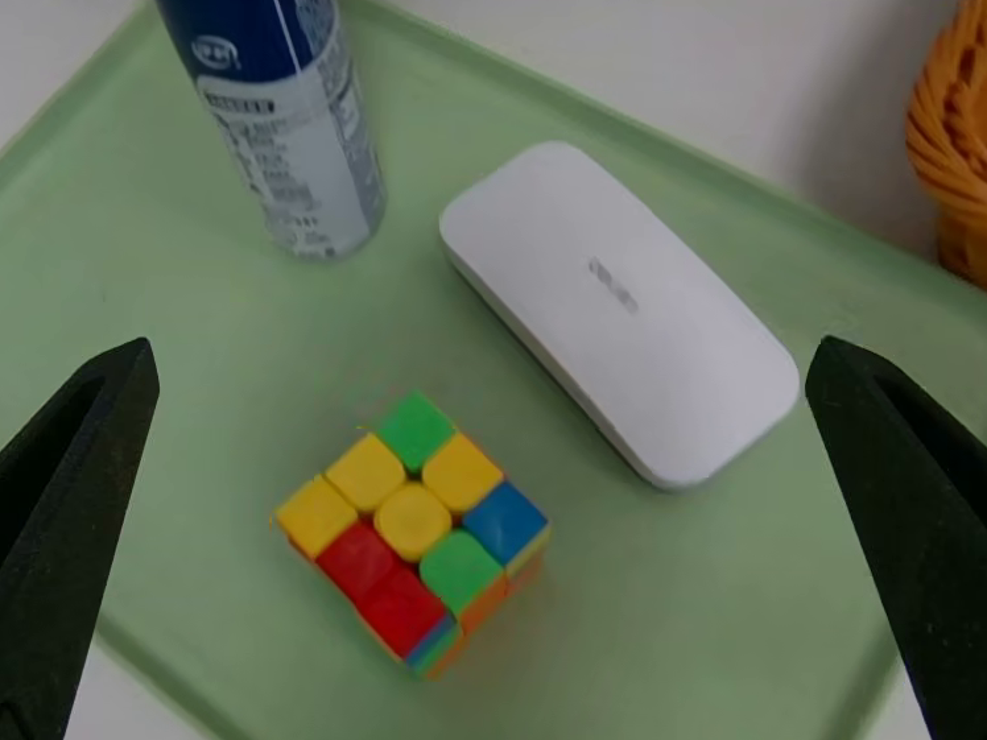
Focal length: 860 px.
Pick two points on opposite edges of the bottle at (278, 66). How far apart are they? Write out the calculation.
True span ≈ 4.5 cm
Opposite edges: (204, 102), (342, 37)
Span in pixels = √((342 - 204)² + (102 - 37)²) = 153 px
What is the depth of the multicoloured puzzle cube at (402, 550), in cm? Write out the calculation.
True span ≈ 5.4 cm
Opposite edges: (349, 600), (494, 464)
Span in pixels = √((494 - 349)² + (600 - 464)²) = 199 px
Depth = focal length · true span / span in pixels = 860 · 5.4 / 199 = 23.3 cm
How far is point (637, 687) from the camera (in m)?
0.27
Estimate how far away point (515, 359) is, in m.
0.31
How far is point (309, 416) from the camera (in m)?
0.31
